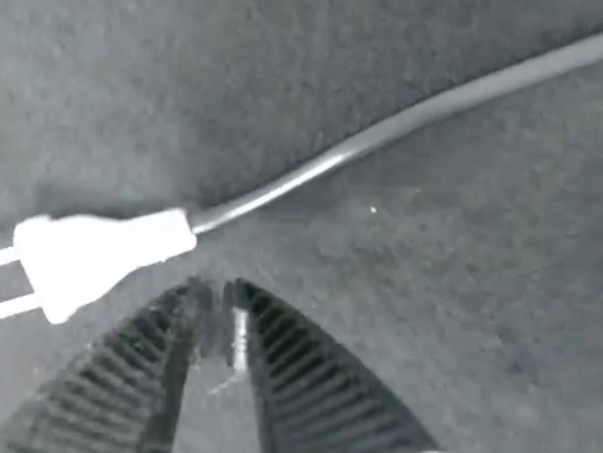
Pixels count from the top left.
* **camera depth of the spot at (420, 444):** 8.7 cm
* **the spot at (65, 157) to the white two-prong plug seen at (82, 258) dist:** 2.4 cm
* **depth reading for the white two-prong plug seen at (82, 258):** 13.0 cm
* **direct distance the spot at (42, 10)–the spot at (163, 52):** 2.7 cm
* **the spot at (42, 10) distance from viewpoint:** 11.7 cm
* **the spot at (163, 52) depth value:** 11.8 cm
